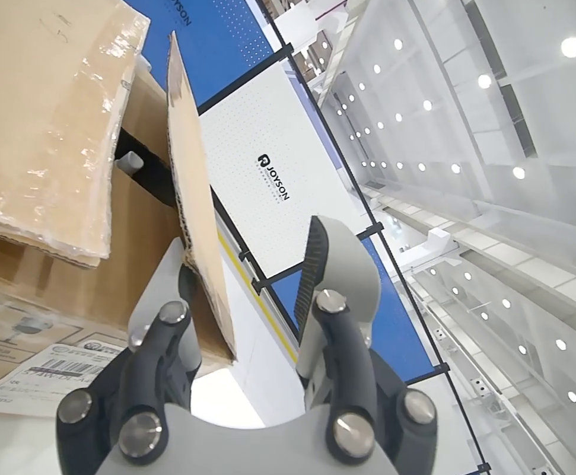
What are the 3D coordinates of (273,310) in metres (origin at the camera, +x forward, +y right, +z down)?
(2.464, -0.128, 0.640)

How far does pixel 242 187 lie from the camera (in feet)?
7.578

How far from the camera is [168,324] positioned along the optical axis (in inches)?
3.38

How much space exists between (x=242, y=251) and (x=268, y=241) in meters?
0.231

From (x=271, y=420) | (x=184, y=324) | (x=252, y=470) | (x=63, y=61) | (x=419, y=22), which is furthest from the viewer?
(x=419, y=22)

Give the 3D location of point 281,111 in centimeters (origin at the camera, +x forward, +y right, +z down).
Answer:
(207.2, -5.0, -91.0)

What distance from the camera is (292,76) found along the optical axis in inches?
76.31

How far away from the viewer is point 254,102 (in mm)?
2054

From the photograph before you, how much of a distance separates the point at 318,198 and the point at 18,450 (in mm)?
2202

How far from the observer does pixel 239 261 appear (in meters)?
2.291

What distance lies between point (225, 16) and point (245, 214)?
1.495 metres

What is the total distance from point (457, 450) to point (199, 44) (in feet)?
13.900

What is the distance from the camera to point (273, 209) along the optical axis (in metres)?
2.355

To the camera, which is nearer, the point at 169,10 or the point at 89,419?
the point at 89,419

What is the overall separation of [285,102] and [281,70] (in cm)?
21.3

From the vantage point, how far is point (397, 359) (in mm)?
2616

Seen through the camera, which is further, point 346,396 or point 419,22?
point 419,22

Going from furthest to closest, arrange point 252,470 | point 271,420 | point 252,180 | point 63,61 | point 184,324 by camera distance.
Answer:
point 252,180
point 271,420
point 63,61
point 184,324
point 252,470

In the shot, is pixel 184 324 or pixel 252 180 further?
pixel 252 180

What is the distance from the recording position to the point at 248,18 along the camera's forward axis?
192.3 cm

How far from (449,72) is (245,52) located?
6.269 m

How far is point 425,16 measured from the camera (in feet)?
19.694

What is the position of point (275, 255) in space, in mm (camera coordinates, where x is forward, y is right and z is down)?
(2470, -114, 178)
